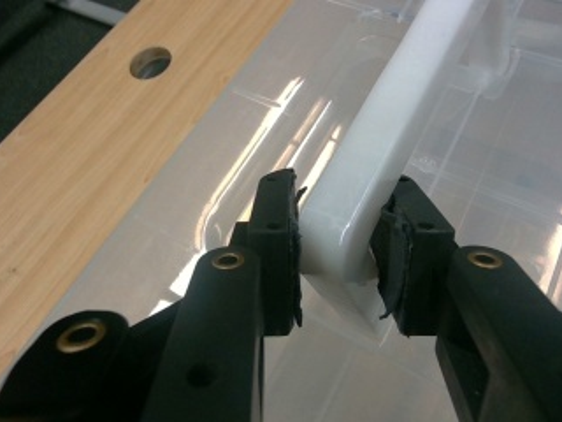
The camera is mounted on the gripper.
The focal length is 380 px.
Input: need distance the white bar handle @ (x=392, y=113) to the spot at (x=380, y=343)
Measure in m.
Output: In the real scene, the white bar handle @ (x=392, y=113) and the spot at (x=380, y=343) are separated by 0.205 metres, point to point.
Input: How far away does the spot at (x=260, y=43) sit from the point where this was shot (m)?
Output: The distance between the camera and the spot at (x=260, y=43) comes out to 0.424 metres.
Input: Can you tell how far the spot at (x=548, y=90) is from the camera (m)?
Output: From where the picture was taken, the spot at (x=548, y=90) is about 0.333 metres away.
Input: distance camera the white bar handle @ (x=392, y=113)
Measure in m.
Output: The distance between the lens and the white bar handle @ (x=392, y=113) is 0.114 metres.
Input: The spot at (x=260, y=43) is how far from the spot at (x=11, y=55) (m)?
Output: Taking depth into account, the spot at (x=11, y=55) and the spot at (x=260, y=43) are 1.615 metres apart.
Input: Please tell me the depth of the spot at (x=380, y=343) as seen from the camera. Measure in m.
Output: The estimated depth of the spot at (x=380, y=343) from the camera is 0.271 metres.
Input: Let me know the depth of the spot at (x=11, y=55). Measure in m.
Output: The depth of the spot at (x=11, y=55) is 1.579 metres.
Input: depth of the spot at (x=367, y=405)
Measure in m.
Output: In camera coordinates, the spot at (x=367, y=405) has a depth of 0.257 metres.
